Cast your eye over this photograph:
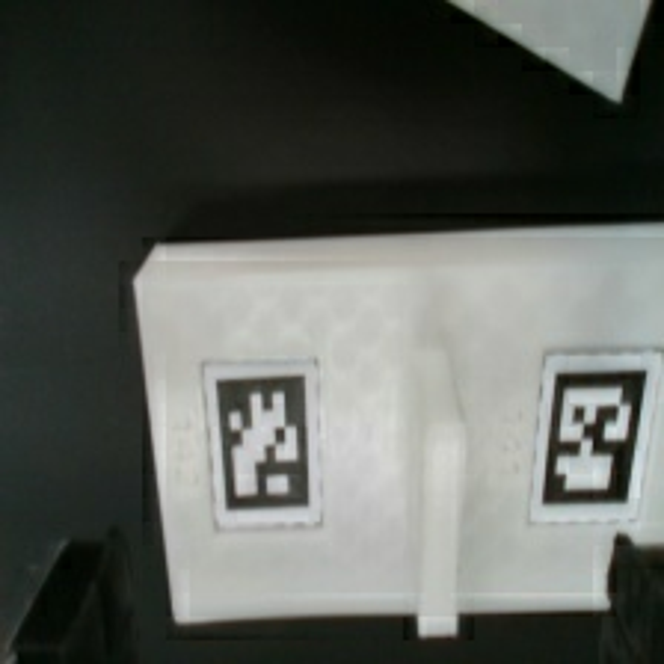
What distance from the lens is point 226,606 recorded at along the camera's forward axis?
11.7 centimetres

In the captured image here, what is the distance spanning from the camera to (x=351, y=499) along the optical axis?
10.9 centimetres

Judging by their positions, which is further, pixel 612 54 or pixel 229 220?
pixel 229 220

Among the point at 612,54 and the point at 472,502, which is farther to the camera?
the point at 472,502

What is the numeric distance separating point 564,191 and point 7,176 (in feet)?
0.417

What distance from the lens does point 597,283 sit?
0.095 m

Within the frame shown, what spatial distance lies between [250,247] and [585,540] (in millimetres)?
86

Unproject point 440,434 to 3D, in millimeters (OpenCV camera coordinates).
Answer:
(19, 11, 85)

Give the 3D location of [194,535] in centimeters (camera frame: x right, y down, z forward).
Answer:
(-3.4, 2.8, 11.2)

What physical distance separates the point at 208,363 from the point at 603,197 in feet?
0.297

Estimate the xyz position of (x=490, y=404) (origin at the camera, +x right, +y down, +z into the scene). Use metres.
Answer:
(0.034, 0.010, 0.102)

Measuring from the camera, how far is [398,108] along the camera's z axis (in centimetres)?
10.3

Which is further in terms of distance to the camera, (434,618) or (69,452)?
(69,452)

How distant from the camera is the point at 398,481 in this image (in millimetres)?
107

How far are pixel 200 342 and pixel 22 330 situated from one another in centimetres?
5.1

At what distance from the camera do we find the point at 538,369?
0.100 m

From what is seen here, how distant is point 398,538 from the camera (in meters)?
0.111

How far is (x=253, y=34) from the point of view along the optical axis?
100 mm

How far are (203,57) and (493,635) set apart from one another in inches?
4.61

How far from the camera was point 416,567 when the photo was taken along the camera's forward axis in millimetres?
96

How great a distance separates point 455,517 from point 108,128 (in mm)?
88
